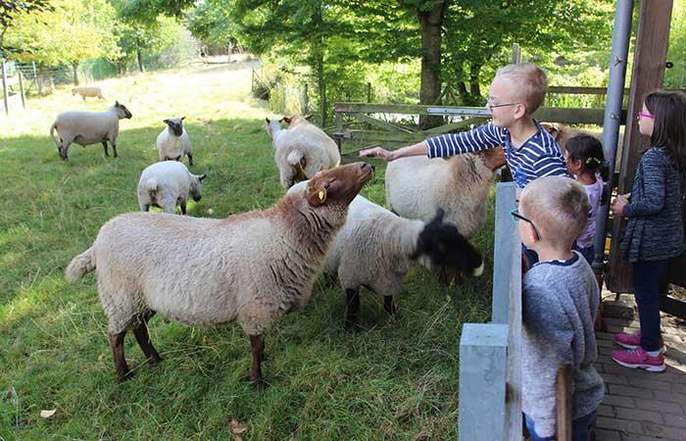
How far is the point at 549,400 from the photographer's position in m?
2.12

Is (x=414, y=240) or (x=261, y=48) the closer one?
(x=414, y=240)

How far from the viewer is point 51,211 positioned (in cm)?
828

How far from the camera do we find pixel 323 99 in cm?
1730

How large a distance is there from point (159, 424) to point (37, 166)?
10.0 metres

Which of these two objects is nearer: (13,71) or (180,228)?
(180,228)

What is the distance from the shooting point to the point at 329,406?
3.64 m

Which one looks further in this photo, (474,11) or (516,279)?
(474,11)

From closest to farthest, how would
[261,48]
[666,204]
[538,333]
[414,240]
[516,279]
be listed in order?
[516,279], [538,333], [666,204], [414,240], [261,48]

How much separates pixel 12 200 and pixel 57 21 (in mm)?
17260

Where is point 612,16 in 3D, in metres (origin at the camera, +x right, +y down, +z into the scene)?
(6.44, -4.89, 12.16)

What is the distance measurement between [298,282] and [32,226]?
5693mm

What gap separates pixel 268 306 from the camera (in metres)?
3.83

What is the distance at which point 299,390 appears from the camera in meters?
3.83

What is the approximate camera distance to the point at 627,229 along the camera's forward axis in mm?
3662

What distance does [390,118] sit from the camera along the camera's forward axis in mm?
15094

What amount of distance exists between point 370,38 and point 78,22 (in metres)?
25.8

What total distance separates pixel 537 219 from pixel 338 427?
2.12 m

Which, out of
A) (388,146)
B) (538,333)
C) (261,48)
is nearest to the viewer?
(538,333)

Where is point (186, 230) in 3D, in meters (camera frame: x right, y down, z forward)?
(-1.24, 0.08, 4.04)

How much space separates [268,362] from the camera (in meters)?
4.21

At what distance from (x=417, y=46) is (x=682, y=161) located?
969 centimetres

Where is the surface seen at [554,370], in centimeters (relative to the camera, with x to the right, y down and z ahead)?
(86, 61, 207)
